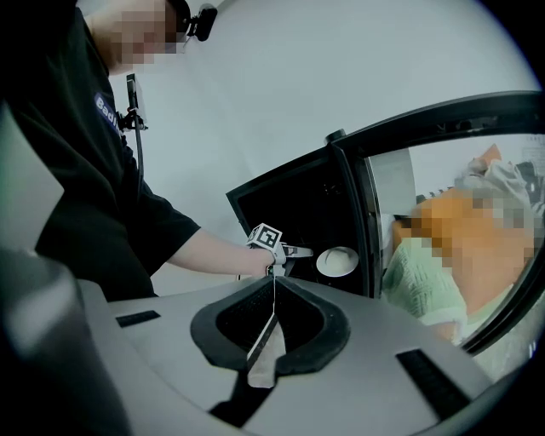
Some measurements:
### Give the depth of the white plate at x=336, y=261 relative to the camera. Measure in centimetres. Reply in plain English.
Around 41.4 cm.

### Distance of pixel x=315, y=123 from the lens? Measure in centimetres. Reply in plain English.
62.3 cm.

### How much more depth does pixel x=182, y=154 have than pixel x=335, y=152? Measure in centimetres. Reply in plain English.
44.1 cm behind.

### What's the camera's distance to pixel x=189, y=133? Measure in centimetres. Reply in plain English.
That's 66.3 cm.

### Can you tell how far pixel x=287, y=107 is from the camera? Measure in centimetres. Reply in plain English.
About 63.9 cm from the camera.

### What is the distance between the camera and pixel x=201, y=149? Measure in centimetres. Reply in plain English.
Looks like 72.2 cm.

